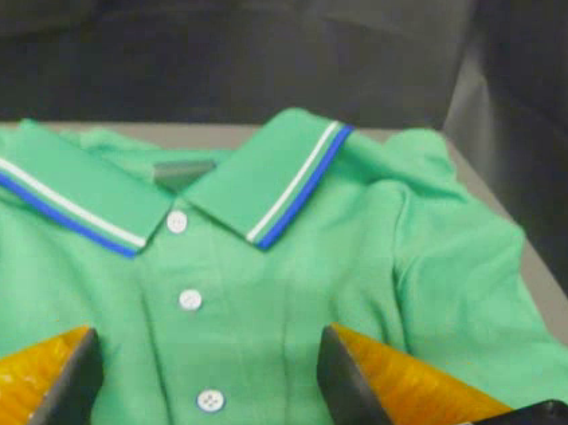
For this image, is the spot at pixel (196, 3) less than 9 inches away from the camera?
no
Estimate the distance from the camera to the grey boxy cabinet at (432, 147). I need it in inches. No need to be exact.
grey boxy cabinet not found
